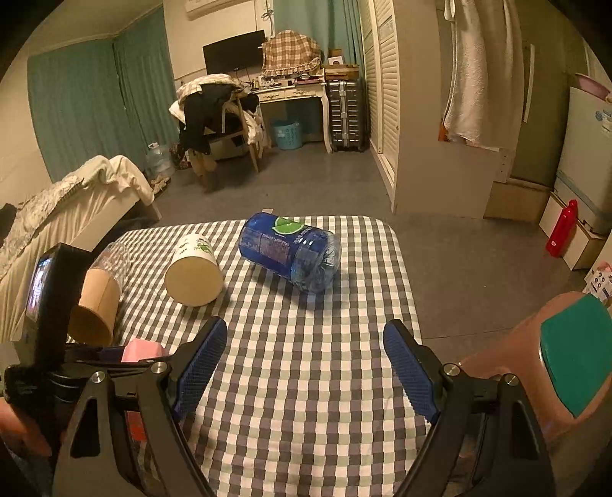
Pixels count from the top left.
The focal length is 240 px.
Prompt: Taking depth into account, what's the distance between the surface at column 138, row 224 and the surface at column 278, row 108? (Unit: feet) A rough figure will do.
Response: 6

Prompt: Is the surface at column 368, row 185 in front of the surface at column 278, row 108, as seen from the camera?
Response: Yes

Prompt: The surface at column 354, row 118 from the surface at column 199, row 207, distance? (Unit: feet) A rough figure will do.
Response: 5

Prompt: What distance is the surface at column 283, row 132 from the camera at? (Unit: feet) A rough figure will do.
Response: 7

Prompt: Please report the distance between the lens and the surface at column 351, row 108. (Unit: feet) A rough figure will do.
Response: 6

